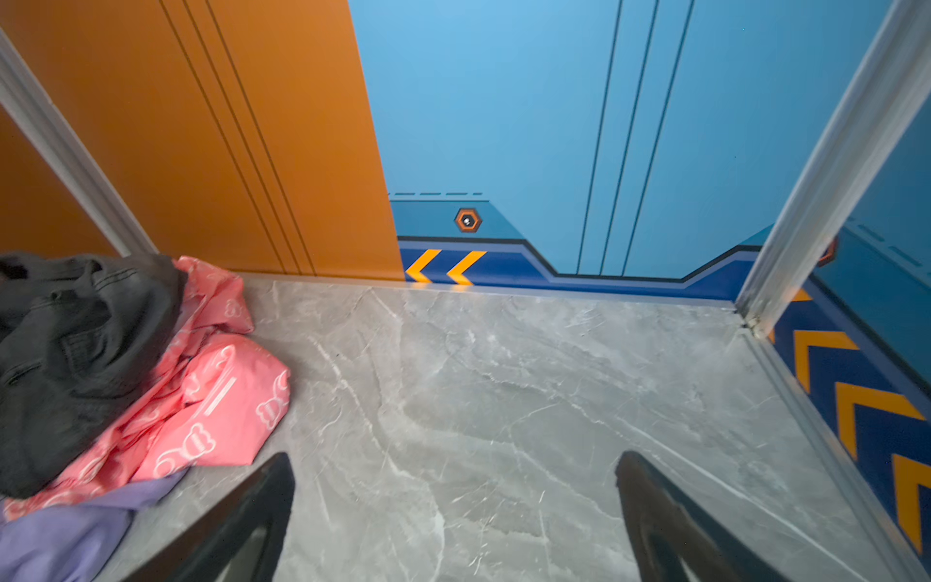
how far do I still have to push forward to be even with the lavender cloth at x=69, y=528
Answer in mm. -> about 114 mm
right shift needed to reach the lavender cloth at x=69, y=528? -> no
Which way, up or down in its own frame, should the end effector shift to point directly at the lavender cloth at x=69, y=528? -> down
